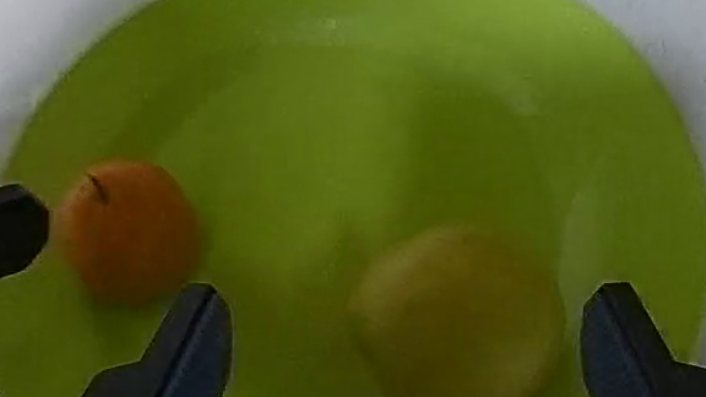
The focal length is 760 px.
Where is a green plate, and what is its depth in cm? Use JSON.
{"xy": [336, 99], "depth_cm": 25.5}
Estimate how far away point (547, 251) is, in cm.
21.3
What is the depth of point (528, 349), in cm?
15.9
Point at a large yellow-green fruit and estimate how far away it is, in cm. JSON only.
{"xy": [459, 326], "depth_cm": 15.9}
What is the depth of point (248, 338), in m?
0.204
